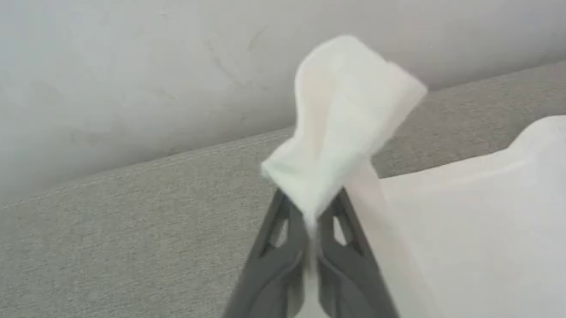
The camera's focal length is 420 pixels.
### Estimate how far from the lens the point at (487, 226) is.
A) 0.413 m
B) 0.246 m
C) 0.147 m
B

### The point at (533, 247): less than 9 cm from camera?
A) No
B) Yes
A

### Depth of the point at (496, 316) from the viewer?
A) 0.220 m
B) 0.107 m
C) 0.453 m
A

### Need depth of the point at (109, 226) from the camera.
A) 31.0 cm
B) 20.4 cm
A

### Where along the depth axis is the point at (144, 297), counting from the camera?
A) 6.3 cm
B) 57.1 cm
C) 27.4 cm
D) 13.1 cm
C

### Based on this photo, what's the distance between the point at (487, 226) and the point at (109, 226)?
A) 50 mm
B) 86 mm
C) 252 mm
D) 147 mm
C

